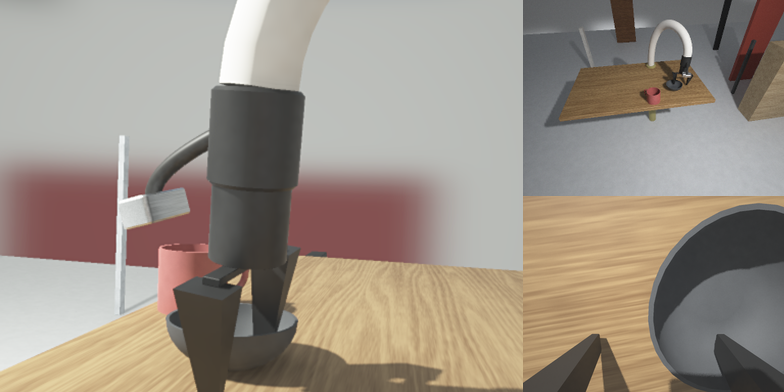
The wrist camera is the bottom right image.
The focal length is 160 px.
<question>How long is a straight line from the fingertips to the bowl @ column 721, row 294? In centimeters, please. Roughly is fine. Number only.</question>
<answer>7</answer>
